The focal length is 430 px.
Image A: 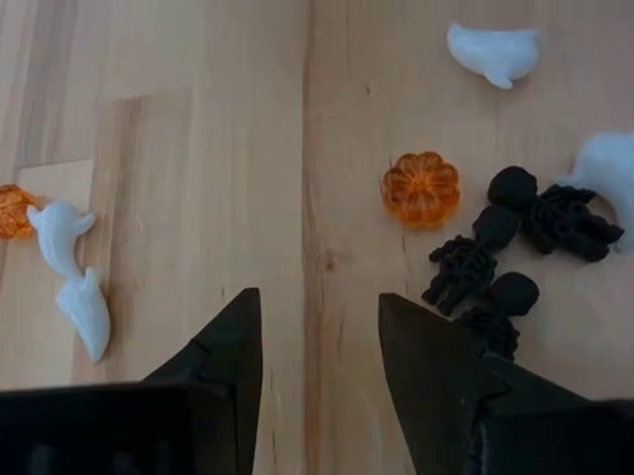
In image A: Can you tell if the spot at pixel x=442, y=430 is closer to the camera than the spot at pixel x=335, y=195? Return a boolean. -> true
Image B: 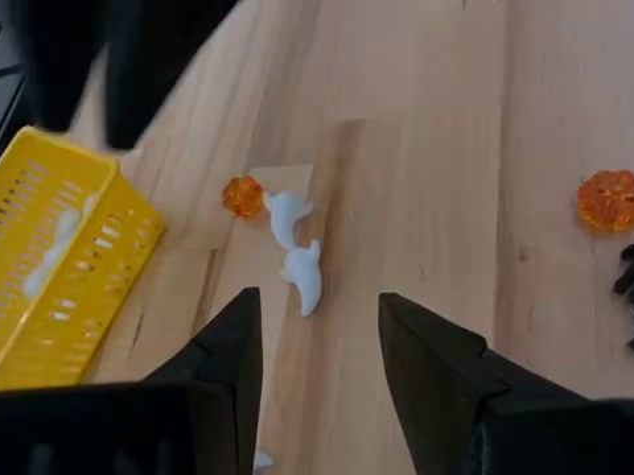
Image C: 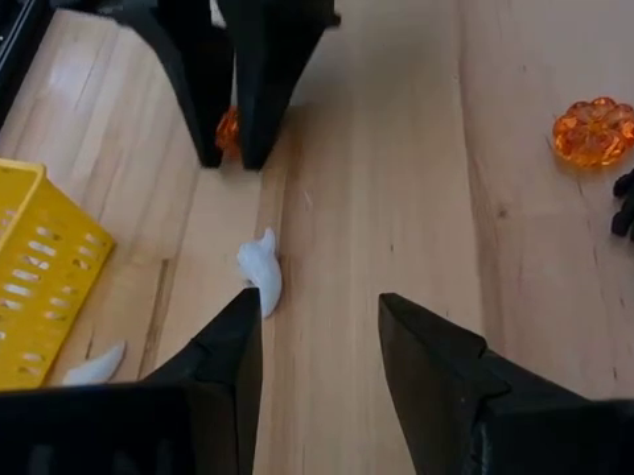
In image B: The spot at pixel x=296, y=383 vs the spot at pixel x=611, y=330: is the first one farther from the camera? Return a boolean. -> true
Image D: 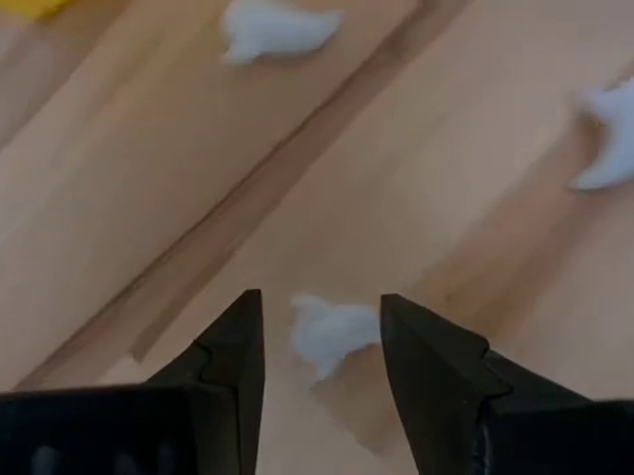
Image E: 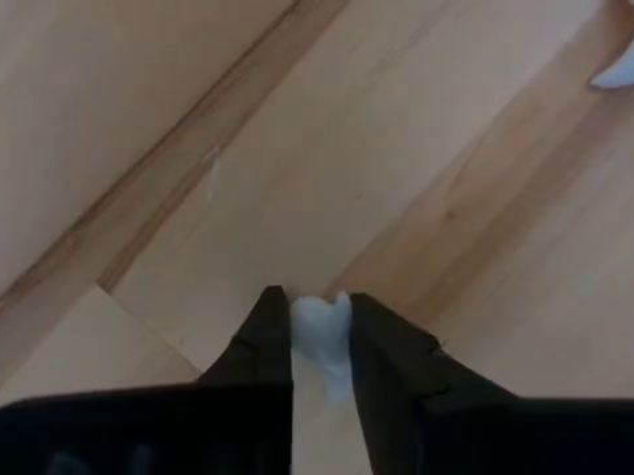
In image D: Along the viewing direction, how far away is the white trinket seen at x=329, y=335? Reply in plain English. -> The white trinket seen at x=329, y=335 sits about 4.8 in away.
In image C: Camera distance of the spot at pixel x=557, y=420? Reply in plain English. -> About 2.0 in from the camera.
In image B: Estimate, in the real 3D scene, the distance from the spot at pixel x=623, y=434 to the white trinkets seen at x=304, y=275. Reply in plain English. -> 6.2 in
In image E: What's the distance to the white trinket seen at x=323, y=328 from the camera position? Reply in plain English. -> It's about 4.2 in away.
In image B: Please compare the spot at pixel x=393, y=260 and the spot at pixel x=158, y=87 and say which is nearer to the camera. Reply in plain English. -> Looks like the spot at pixel x=158, y=87.
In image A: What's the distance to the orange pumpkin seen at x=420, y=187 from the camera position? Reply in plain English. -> It's roughly 5.1 in from the lens.
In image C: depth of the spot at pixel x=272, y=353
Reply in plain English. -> I'd say 6.4 in.
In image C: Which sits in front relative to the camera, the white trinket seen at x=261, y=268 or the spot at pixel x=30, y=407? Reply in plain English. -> I'd say the spot at pixel x=30, y=407.
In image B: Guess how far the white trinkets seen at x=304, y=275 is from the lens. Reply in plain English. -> I'd estimate 7.7 in.
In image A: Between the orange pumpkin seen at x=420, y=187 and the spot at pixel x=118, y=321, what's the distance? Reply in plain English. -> ~4.7 in
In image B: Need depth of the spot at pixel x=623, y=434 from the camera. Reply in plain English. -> 1.7 in or so.
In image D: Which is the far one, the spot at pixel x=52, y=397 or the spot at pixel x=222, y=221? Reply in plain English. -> The spot at pixel x=222, y=221, I'd say.
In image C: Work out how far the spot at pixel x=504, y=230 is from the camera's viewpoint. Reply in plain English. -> Close to 5.7 in.
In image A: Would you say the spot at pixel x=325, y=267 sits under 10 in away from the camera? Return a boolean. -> true
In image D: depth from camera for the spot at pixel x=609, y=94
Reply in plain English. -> Roughly 4.4 in from the viewpoint.
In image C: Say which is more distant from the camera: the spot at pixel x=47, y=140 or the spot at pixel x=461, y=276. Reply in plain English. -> The spot at pixel x=47, y=140, by depth.
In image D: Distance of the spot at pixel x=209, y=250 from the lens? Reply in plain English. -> 4.7 in, roughly.
